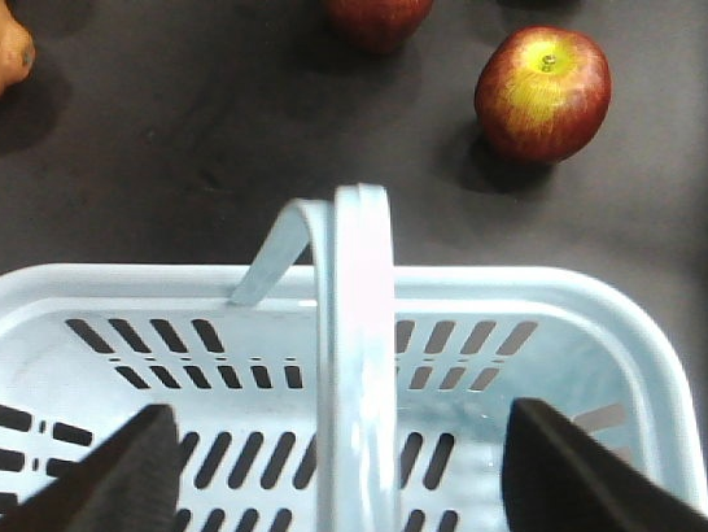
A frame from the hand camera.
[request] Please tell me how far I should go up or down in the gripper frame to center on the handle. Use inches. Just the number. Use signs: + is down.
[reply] -1.5
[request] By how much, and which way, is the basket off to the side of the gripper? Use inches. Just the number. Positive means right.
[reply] -4.6
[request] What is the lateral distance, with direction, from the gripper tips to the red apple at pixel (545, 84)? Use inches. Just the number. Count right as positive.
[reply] 4.4
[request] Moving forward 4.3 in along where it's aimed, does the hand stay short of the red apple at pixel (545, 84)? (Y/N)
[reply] Y
